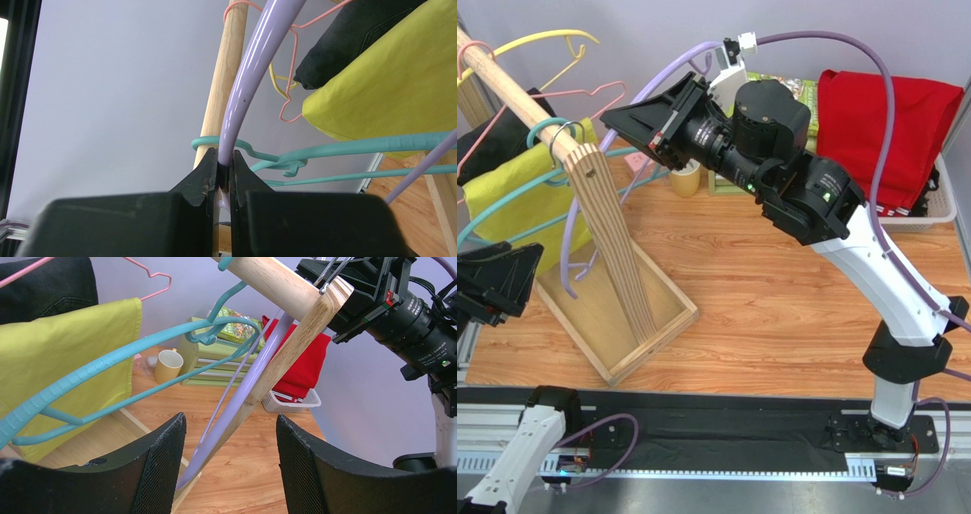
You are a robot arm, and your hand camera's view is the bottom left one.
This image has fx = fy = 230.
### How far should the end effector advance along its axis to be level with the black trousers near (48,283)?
Approximately 252 millimetres.

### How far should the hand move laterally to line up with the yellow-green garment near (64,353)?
I'd say 236 millimetres to the left.

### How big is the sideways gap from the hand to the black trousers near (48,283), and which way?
That's 273 millimetres to the left.

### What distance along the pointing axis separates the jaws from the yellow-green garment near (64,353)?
Around 160 millimetres forward.

